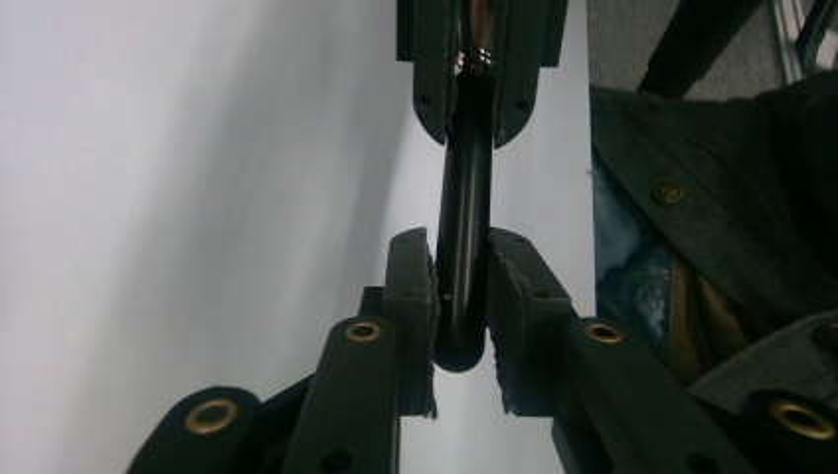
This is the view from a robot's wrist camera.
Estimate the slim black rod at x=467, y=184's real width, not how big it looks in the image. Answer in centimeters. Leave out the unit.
1.0

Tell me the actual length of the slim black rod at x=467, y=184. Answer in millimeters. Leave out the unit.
63

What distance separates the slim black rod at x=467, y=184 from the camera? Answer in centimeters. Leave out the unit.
9.2

